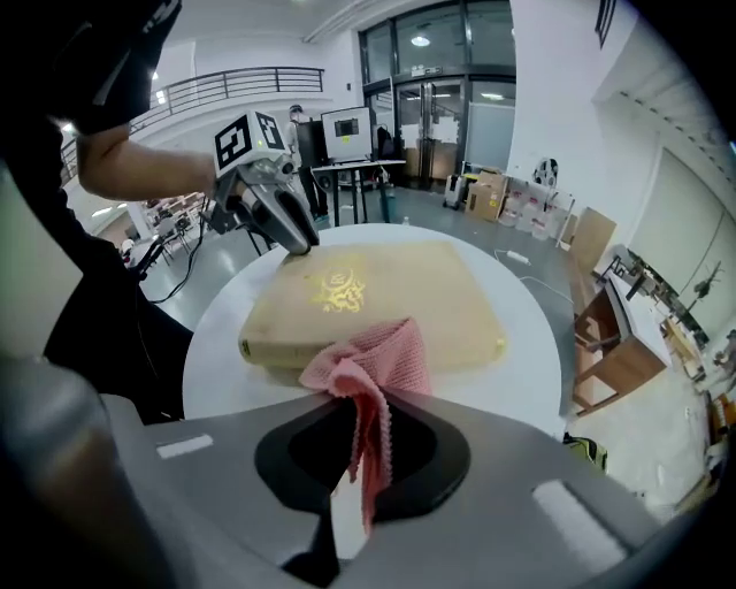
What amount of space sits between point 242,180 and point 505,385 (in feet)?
1.116

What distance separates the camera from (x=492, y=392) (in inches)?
4.80

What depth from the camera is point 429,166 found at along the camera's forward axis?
3232mm

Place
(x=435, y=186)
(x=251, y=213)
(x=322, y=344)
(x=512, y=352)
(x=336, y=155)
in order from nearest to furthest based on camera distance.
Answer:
1. (x=322, y=344)
2. (x=512, y=352)
3. (x=251, y=213)
4. (x=336, y=155)
5. (x=435, y=186)

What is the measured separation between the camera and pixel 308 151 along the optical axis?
1507 millimetres

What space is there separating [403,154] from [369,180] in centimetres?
111.1

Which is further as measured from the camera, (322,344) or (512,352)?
(512,352)

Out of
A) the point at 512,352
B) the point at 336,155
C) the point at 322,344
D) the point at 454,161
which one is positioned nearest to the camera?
the point at 322,344

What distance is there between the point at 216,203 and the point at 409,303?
26.4 centimetres

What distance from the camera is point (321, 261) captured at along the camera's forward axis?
0.199m

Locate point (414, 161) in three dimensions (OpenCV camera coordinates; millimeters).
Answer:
(1092, -3225, 3374)

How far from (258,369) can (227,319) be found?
0.108m

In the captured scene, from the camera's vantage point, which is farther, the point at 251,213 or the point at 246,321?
the point at 251,213

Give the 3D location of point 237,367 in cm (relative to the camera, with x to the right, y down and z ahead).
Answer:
(-14.1, 7.4, 15.4)

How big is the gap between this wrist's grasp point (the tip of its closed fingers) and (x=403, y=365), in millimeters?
36

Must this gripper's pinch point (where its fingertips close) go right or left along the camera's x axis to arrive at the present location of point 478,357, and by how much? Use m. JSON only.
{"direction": "right", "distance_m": 0.092}

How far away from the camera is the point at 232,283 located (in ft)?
0.861

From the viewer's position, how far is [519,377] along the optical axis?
0.128 m

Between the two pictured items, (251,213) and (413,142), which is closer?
(251,213)

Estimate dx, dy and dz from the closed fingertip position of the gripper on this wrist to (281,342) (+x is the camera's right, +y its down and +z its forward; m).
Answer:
(-0.059, -0.020, 0.016)

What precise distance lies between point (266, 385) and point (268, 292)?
9.2 centimetres

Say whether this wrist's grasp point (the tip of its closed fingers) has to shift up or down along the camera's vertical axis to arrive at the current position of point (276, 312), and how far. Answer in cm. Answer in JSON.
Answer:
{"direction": "up", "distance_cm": 4.1}

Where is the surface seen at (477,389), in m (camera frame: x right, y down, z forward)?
(0.095, 0.078, 0.126)

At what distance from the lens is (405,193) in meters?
3.487

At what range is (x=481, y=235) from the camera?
6.480 ft

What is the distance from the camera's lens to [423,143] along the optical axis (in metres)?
2.985

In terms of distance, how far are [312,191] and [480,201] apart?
8.598 ft
